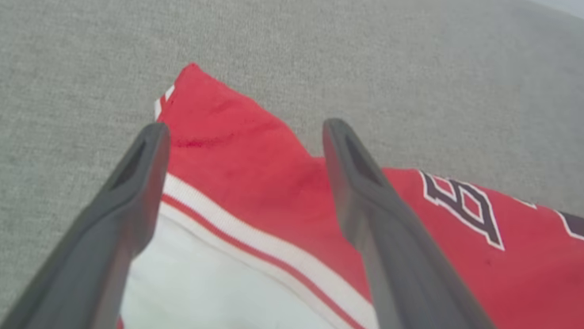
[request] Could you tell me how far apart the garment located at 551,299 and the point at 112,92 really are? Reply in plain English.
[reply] The garment located at 551,299 and the point at 112,92 are 26.7 cm apart.
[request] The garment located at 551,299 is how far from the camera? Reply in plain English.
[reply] The distance between the lens and the garment located at 551,299 is 23.2 cm.
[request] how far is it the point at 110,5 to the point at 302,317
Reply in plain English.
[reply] The vector from the point at 110,5 to the point at 302,317 has a length of 21.5 cm.
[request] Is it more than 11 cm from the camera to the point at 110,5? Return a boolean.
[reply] true
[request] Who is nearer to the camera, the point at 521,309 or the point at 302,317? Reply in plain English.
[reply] When the point at 521,309 and the point at 302,317 are compared by distance to the camera, the closer is the point at 302,317.
